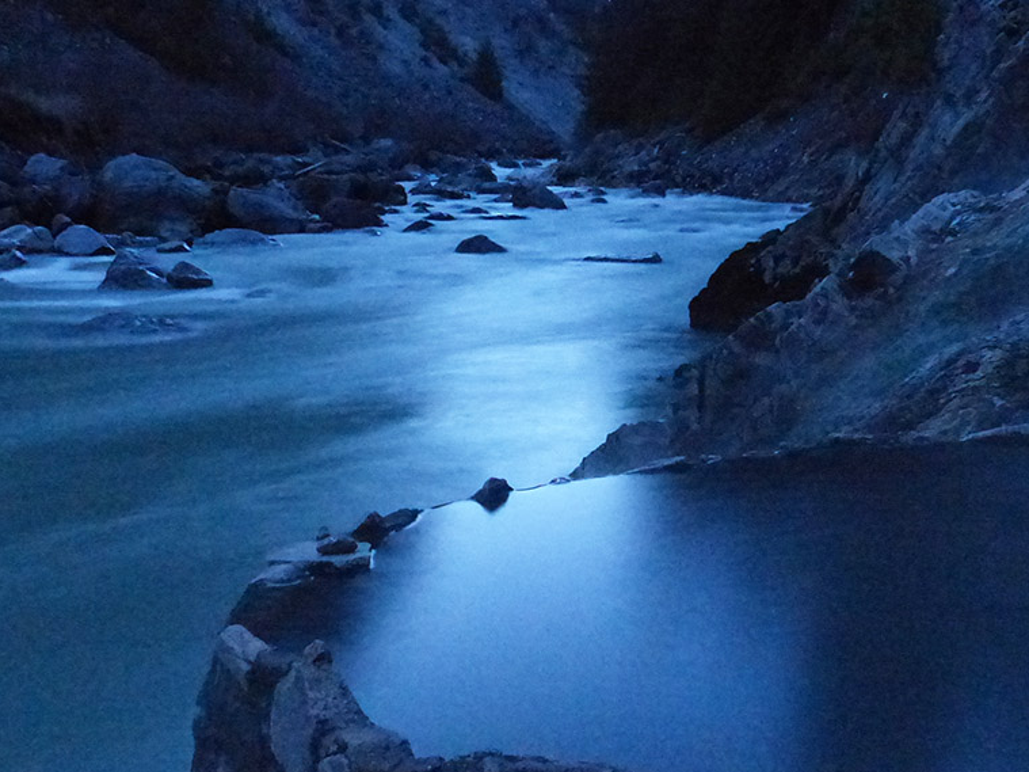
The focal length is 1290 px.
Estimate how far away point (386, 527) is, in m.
4.500
